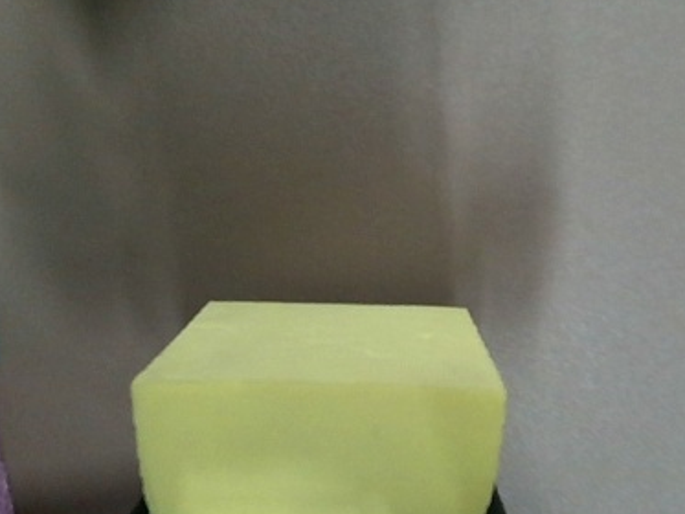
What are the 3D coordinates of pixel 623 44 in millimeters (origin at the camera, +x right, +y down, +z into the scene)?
(68, -51, 167)

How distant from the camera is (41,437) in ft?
0.699

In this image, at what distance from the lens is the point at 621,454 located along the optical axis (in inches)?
7.56

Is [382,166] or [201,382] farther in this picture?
[382,166]

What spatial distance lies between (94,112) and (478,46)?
100 millimetres

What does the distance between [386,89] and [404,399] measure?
87 mm

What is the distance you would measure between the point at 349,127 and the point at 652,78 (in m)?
0.075

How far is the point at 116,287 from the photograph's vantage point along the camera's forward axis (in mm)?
198

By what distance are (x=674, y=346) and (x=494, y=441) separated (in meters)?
0.088

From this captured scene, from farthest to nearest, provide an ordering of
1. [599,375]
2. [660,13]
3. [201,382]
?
[599,375] → [660,13] → [201,382]

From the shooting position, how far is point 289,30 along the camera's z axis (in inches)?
6.93

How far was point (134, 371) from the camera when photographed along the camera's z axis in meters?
0.204

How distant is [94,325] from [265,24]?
9.5 centimetres

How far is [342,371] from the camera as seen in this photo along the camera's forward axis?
0.125 metres

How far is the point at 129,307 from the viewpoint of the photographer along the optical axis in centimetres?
19.9

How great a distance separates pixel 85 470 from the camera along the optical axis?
0.214 metres

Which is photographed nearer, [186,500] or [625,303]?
[186,500]

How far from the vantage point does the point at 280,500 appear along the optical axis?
12.3 cm

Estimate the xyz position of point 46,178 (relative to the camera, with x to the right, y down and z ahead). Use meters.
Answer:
(-0.079, -0.021, 0.193)

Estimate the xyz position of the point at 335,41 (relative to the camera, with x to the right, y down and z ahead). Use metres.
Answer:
(-0.002, -0.053, 0.175)

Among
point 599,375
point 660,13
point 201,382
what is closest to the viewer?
point 201,382

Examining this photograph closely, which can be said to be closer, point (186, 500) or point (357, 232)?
point (186, 500)

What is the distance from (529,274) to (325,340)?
0.216 ft
